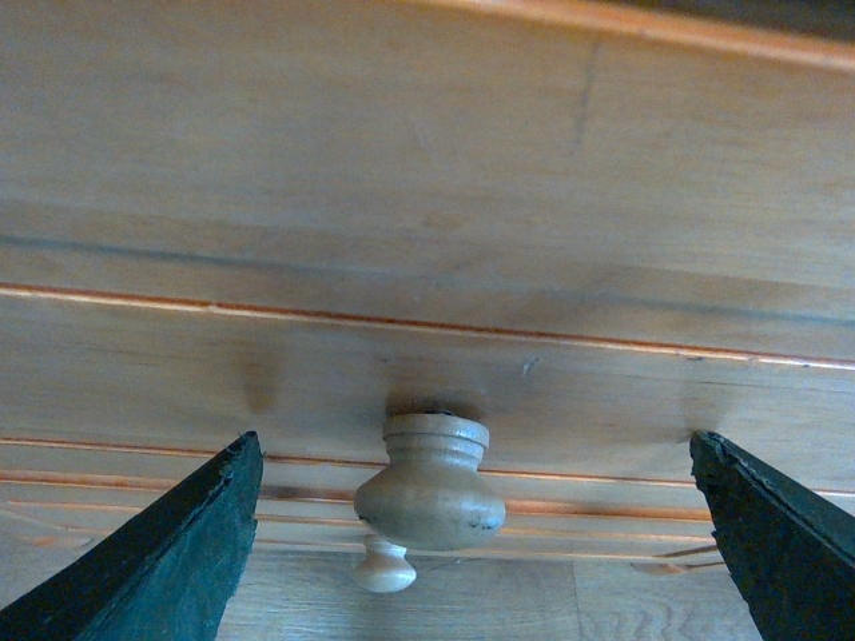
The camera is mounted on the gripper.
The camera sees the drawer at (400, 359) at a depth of 2.9 inches.
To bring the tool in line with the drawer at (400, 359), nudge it left.
